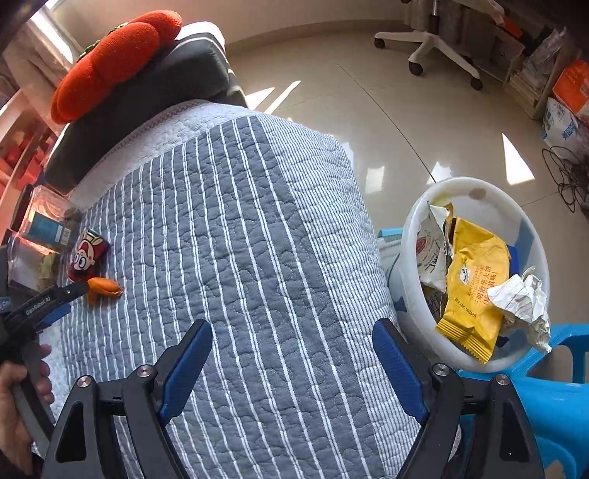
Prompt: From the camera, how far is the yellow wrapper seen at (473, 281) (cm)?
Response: ~15.7 cm

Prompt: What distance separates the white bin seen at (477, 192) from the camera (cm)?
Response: ~19.8 cm

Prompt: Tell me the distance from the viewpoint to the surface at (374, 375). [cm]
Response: ~17.4 cm

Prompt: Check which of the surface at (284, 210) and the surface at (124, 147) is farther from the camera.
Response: the surface at (124, 147)

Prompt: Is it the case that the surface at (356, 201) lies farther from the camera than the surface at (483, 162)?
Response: no

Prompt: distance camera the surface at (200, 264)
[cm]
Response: ~24.8 cm

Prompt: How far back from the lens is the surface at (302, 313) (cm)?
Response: ~21.1 cm

